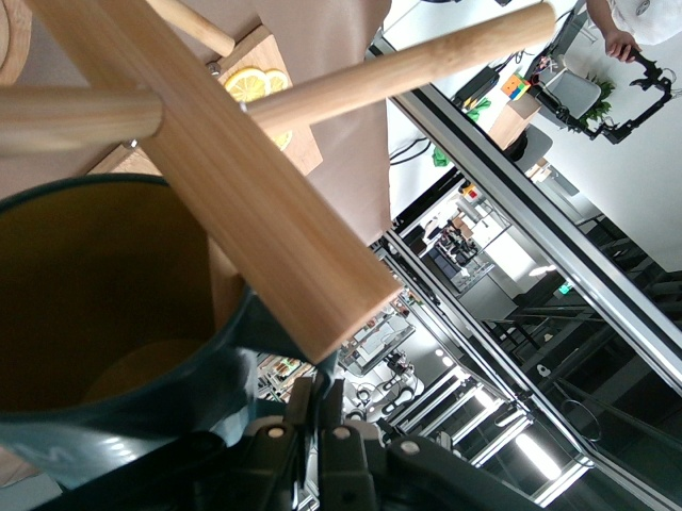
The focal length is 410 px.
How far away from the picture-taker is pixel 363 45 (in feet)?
1.739

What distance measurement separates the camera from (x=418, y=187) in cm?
158.6

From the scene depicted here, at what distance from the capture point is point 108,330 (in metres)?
0.168

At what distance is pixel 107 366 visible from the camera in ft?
0.562

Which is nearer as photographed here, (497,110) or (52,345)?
(52,345)

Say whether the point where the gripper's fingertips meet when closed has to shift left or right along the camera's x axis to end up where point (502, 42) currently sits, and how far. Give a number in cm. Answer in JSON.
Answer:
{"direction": "right", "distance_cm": 4.8}

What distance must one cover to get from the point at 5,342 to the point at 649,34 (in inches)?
80.90

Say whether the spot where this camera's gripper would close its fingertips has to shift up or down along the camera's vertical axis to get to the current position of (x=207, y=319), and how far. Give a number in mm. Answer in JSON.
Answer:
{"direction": "up", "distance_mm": 36}

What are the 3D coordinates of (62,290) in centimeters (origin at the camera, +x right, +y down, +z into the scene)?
(-10.2, 1.1, 14.8)

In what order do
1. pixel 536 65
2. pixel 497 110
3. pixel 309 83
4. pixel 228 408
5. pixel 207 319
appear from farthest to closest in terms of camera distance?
pixel 497 110, pixel 536 65, pixel 207 319, pixel 228 408, pixel 309 83

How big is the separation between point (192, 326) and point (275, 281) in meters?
0.114

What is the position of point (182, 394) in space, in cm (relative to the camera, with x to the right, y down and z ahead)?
(-4.0, 3.3, 10.2)

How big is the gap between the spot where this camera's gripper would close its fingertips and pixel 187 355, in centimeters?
6.5

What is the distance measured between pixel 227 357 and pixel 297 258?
0.045 metres

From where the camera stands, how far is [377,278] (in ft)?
0.271

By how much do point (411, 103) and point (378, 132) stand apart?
30.0 centimetres

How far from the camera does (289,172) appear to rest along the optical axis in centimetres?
8.9

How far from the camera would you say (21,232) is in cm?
12.7

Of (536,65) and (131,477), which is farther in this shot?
(536,65)

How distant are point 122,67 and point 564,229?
500 millimetres

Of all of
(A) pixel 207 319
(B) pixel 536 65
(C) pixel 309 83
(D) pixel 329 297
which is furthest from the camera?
(B) pixel 536 65

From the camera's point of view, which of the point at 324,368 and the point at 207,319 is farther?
the point at 207,319

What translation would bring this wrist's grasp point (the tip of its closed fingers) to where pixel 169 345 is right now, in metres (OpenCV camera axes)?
(-0.068, -0.024, 0.020)

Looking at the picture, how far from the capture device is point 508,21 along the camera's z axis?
0.097m

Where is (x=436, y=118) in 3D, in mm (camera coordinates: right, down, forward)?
(118, -181, 527)

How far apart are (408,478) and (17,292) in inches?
5.33

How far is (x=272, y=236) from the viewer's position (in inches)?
3.30
